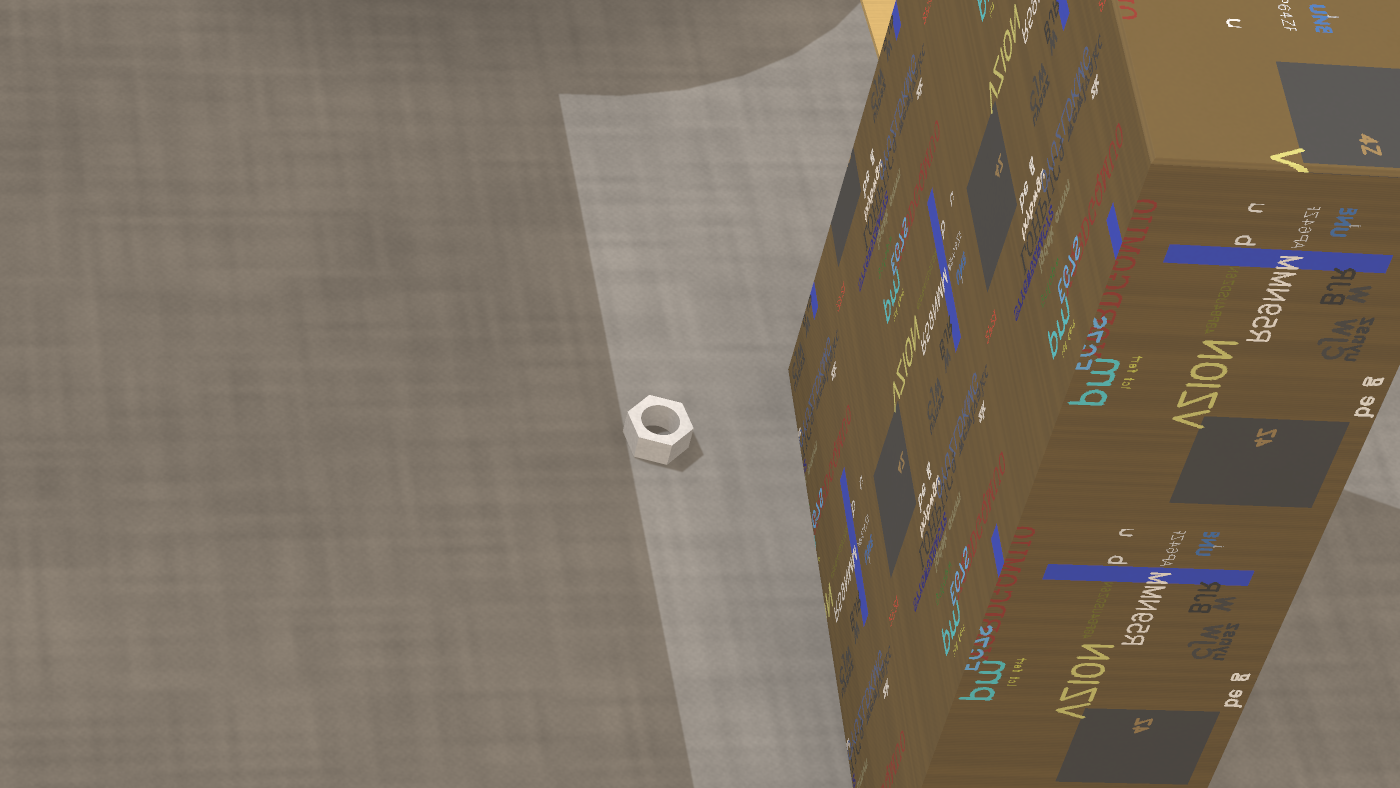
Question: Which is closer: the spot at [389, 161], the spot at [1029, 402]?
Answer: the spot at [1029, 402]

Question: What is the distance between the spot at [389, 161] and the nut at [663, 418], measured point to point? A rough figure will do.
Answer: approx. 4 inches

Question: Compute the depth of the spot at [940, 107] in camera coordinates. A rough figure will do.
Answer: approx. 32 inches

